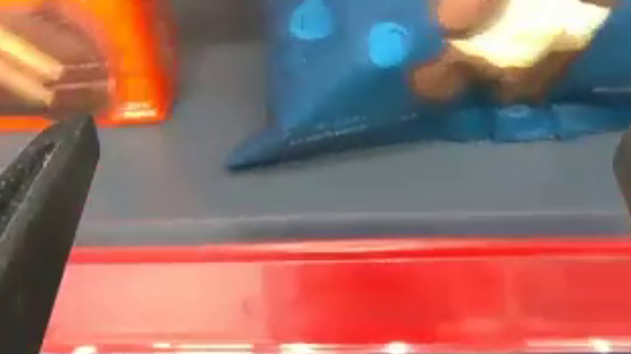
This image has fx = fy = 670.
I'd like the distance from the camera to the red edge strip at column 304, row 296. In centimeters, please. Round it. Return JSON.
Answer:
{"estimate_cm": 23}
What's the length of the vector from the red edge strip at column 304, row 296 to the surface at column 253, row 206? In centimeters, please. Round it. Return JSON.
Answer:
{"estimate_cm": 4}
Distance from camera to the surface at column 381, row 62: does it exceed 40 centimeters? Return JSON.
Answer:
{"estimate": false}
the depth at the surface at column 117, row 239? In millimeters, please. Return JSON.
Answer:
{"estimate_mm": 234}
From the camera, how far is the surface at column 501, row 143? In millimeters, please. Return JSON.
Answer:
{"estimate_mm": 255}
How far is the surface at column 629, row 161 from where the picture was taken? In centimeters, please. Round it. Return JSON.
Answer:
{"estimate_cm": 12}
